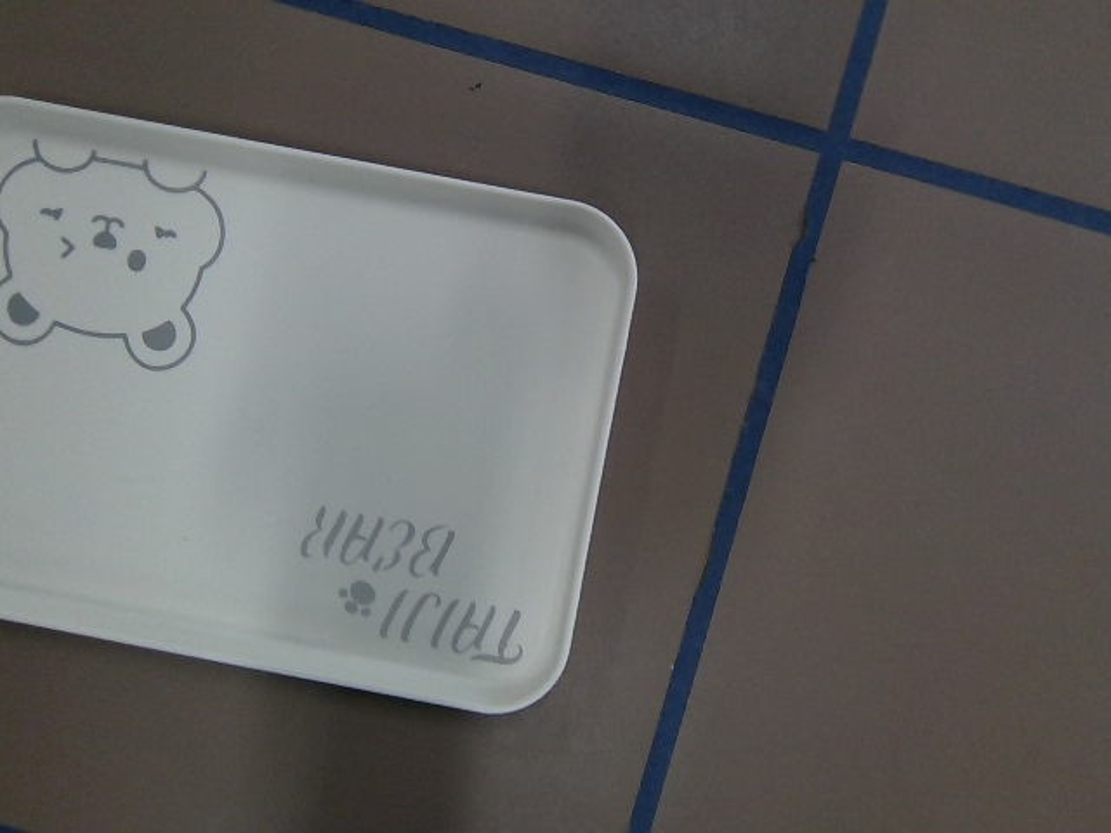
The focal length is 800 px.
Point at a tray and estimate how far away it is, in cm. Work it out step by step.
Pixel: (309, 382)
Edge pixels: (231, 661), (325, 156)
Size in the image = sqrt((325 - 231)^2 + (661 - 156)^2) = 514 px
Real size ≈ 22.6 cm
Distance from the camera = focal length * real size / size in the image = 800 * 22.6 / 514 = 35.2 cm
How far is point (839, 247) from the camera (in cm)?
35.6
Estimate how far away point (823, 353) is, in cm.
35.7
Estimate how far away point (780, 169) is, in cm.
35.6
